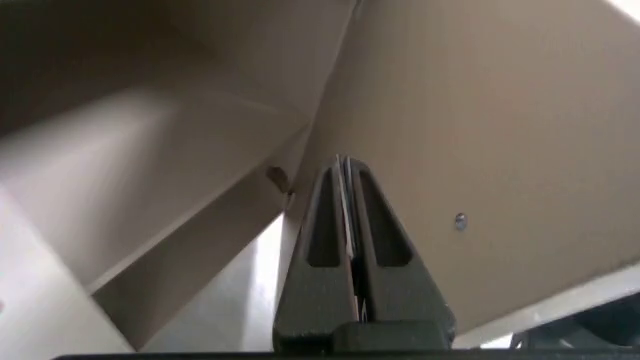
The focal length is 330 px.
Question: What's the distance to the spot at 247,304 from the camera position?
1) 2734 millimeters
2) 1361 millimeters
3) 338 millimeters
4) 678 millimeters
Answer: 4)

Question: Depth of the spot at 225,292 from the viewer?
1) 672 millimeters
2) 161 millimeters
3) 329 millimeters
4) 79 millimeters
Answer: 1)

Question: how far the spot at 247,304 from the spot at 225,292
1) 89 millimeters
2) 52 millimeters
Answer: 2)

